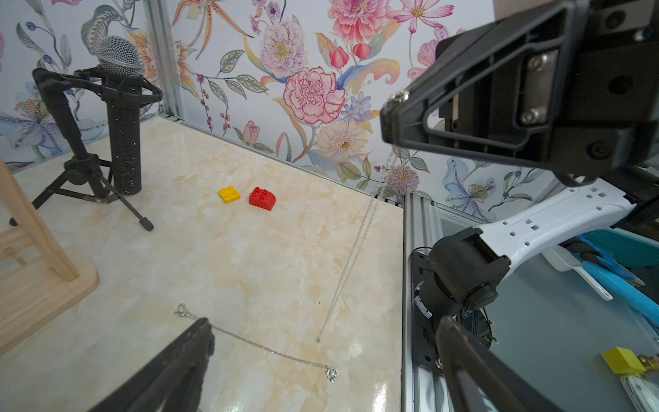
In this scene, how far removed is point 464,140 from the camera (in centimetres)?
10.4

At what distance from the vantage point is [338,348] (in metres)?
0.322

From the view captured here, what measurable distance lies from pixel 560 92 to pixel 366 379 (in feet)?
1.103

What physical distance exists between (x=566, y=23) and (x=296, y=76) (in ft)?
1.824

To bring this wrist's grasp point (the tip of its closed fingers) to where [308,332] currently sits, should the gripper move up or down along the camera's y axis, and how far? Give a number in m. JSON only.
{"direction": "down", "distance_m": 0.124}

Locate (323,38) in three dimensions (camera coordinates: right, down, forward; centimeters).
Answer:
(-0.6, -33.4, 51.0)

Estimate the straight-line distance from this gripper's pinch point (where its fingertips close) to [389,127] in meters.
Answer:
0.084

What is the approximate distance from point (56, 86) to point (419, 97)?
0.402m

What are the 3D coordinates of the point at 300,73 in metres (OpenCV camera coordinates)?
(-0.063, -0.289, 0.561)

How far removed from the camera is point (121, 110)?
1.146ft

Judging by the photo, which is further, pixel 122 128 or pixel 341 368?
pixel 122 128

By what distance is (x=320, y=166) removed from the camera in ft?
2.244

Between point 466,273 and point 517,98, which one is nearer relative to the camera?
point 517,98

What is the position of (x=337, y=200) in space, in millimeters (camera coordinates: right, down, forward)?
(26, 0, 551)

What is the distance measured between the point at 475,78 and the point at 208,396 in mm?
355

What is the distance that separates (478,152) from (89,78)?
1.532ft

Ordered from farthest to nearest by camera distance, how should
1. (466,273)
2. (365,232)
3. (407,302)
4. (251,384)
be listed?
(365,232) > (407,302) > (466,273) > (251,384)

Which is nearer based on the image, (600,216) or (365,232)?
(600,216)

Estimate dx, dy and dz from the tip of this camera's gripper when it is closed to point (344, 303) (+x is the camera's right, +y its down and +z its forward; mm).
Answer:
(29, 104, 277)

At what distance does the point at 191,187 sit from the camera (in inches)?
18.63

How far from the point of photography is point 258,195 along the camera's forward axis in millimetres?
475

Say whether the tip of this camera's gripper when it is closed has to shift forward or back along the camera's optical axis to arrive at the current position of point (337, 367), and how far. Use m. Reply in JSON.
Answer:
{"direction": "forward", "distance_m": 0.209}

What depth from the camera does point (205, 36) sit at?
576 mm

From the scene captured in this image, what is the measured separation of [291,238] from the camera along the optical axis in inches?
17.33

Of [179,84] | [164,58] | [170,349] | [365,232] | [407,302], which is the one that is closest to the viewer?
[170,349]

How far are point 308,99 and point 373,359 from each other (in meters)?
0.534

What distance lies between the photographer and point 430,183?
621mm
